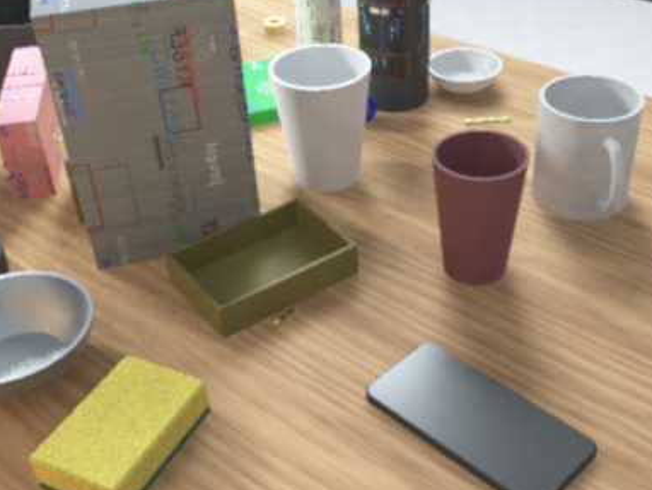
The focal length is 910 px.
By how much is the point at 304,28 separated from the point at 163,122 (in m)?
0.380

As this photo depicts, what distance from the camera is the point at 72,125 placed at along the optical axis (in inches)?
27.57

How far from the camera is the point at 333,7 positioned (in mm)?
1035

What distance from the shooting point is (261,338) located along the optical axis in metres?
0.700

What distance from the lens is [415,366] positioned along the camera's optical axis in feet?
2.148

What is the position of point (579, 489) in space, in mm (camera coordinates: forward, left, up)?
(570, -160, -154)

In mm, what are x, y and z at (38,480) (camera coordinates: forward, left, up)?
(592, 186, -152)

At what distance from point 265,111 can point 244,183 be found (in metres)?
0.217

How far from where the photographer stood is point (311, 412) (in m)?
0.636

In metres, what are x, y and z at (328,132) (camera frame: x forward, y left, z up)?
(0.811, -0.002, 0.101)

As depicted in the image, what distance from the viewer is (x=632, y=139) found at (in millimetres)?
764

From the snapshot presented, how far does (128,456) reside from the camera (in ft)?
1.886

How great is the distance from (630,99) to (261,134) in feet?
1.222

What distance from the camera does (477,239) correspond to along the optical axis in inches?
27.64

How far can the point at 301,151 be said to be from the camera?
2.733ft
